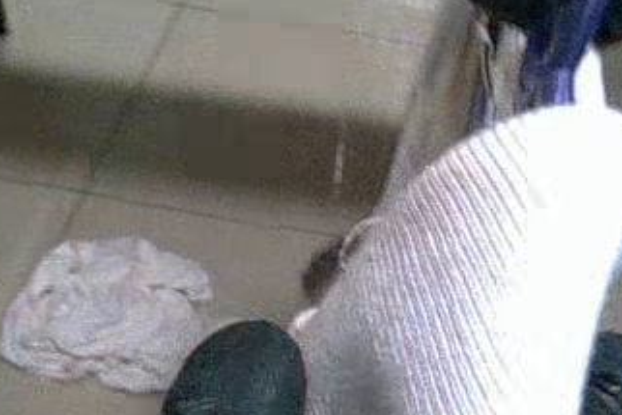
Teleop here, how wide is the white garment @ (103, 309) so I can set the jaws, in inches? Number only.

9.2

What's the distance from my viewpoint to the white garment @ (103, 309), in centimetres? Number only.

97.7

